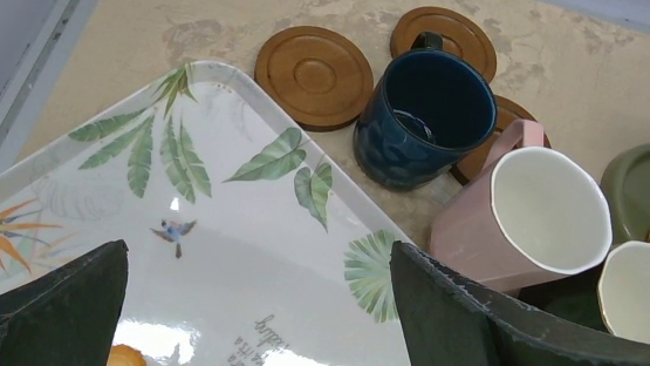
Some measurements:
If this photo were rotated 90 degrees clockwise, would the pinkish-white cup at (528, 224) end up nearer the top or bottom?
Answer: bottom
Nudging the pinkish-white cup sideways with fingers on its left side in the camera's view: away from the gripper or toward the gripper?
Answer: away from the gripper
